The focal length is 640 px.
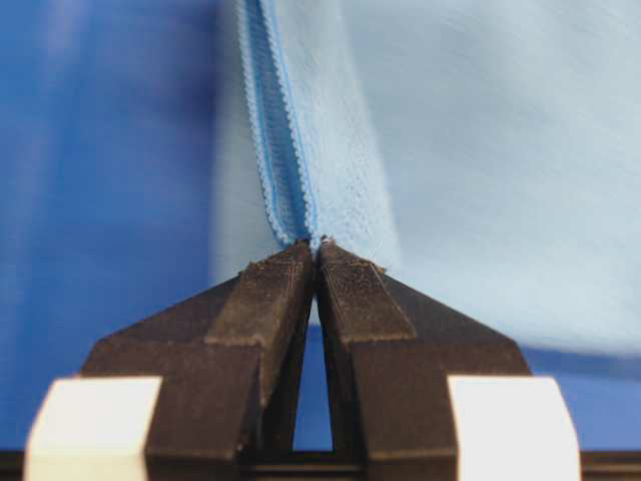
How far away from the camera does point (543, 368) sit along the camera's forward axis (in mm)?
198

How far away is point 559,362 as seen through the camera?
199mm

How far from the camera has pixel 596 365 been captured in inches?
7.74

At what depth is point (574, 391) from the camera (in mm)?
196

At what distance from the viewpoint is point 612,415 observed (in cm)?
19.4

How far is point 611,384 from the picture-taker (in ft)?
0.640
